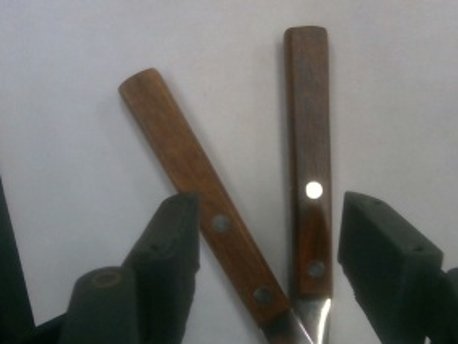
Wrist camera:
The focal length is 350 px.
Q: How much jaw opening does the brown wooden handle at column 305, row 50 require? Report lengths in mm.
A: 14 mm
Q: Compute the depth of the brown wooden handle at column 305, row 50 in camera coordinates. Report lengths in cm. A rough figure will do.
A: 13 cm
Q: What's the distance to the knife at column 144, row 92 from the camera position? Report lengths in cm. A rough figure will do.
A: 12 cm
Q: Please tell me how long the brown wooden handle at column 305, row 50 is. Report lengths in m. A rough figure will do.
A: 0.10 m
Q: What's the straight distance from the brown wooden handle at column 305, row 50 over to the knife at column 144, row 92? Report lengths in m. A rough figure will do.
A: 0.06 m
